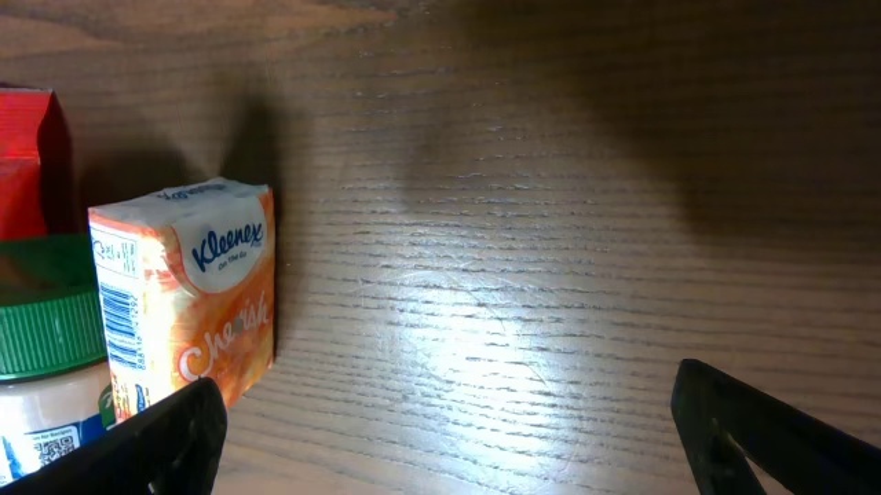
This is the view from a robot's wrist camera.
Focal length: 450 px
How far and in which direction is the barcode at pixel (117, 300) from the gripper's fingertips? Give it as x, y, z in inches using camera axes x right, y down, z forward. [-3.3, -0.8, 0.9]
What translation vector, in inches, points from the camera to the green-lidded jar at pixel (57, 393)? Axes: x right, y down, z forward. [-4.4, 1.7, 5.2]
